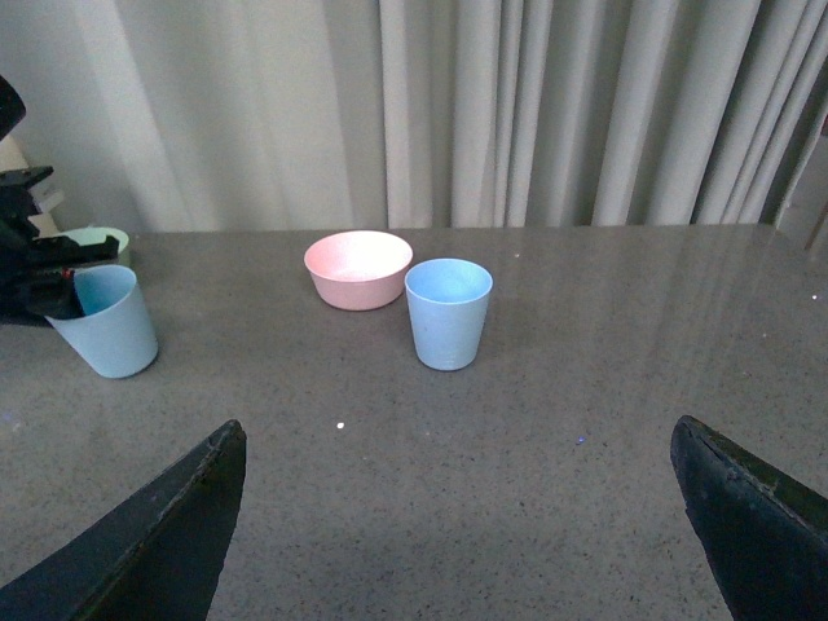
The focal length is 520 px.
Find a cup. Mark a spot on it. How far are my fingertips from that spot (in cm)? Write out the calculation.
Where the fingertips would meet: pixel (454, 432), depth: about 10.0 cm
Cup: pixel (446, 290), depth: about 49.7 cm
Ahead = object depth - fingertip depth = 49.7 - 10.0 = 39.7 cm
Right of the fingertips: about 2.3 cm
Down from the fingertips: about -4.8 cm
Total distance = sqrt(ahead^2 + right^2 + down^2) = sqrt(39.7^2 + 2.3^2 + (-4.8)^2) = 40.1 cm
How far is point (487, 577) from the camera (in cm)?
31.5
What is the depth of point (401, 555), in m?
0.33
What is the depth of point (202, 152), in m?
0.70
